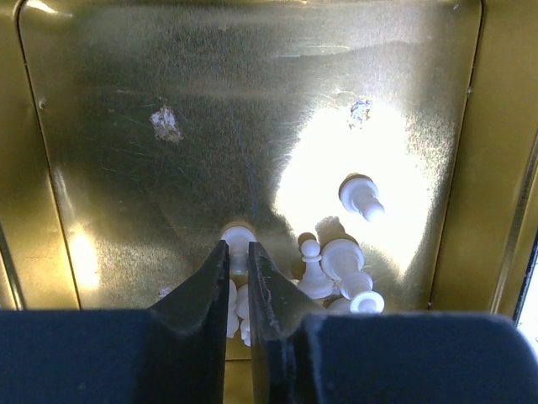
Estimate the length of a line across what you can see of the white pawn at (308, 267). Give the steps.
Physical size: about 2.4 cm
Opposite edges: (301, 245), (320, 298)
Size in pixels = sqrt((320 - 301)^2 + (298 - 245)^2) = 56 px
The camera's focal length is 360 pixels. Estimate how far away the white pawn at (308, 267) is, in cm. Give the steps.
Distance = focal length * physical size / size in pixels = 360 * 2.4 / 56 = 15.4 cm
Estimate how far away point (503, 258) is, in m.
0.123
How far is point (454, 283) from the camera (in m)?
0.157
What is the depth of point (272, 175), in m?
0.152
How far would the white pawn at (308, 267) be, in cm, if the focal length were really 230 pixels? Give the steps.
Distance = focal length * physical size / size in pixels = 230 * 2.4 / 56 = 9.9 cm
